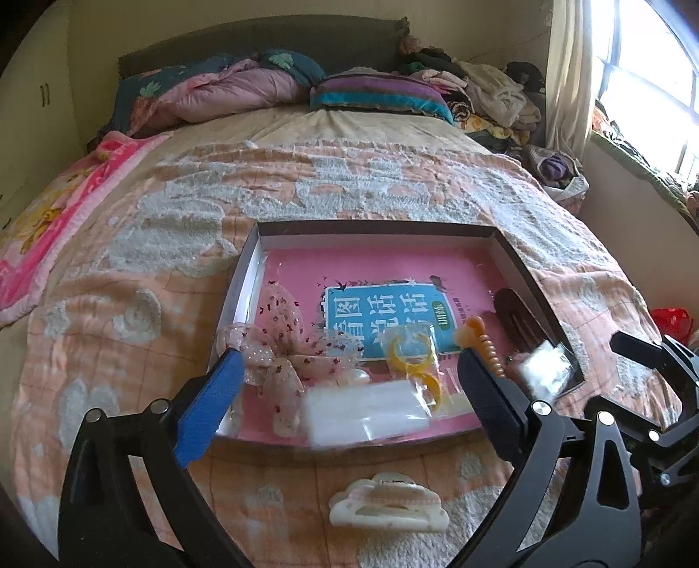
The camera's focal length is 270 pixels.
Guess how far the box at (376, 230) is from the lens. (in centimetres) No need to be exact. The depth is 30 centimetres.
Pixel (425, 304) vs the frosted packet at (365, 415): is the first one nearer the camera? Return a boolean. False
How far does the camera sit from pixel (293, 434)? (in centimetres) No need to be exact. Depth: 16 centimetres.
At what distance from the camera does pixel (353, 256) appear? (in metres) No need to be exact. 0.30 metres or so.
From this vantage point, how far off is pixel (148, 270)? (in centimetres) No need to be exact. The depth is 27 centimetres.
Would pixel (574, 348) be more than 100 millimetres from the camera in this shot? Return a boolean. True
